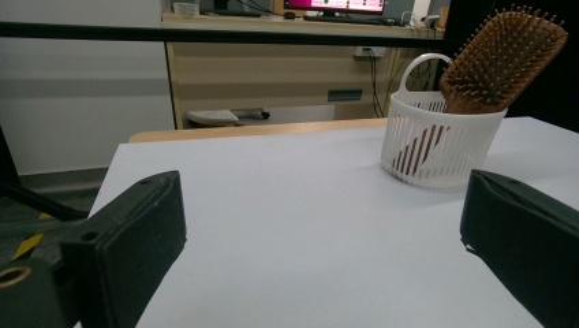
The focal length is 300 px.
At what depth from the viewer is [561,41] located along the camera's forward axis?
322 mm

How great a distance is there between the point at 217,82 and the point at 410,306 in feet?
4.471

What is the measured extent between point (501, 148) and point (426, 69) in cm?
138.0

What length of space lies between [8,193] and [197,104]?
0.775m

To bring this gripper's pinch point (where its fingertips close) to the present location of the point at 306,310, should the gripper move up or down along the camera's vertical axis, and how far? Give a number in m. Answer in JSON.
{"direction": "down", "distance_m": 0.092}

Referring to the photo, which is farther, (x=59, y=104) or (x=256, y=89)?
(x=256, y=89)

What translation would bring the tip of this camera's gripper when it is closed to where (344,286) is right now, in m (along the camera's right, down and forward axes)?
(0.032, 0.084, 0.108)

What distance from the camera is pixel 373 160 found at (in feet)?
1.351

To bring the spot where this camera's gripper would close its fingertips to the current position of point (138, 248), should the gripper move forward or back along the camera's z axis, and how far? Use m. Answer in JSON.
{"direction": "back", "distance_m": 0.048}

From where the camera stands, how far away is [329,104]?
5.454 ft

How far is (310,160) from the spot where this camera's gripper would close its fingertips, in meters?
0.288

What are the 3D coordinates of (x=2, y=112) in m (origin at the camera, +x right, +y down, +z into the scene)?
(-1.111, -0.199, 1.138)

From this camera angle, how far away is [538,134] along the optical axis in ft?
1.792

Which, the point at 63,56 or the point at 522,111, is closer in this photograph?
the point at 522,111

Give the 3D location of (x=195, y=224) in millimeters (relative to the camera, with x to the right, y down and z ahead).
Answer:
(-86, 56, 272)

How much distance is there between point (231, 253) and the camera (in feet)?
0.802

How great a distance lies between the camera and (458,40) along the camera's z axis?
124.9 cm

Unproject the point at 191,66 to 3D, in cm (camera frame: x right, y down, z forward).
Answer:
(-44.1, -44.1, 133.0)

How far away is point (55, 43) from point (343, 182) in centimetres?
130.3

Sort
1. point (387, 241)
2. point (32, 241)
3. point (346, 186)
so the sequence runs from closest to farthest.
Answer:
1. point (387, 241)
2. point (346, 186)
3. point (32, 241)

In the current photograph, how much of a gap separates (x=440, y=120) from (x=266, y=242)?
0.218 meters

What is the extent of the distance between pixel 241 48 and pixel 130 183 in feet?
3.844

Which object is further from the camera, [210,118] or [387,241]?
[210,118]

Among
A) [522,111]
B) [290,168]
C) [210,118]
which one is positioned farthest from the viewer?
[210,118]

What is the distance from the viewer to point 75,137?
126.4cm

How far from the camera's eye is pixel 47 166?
1.278 metres

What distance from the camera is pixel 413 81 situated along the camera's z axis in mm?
1691
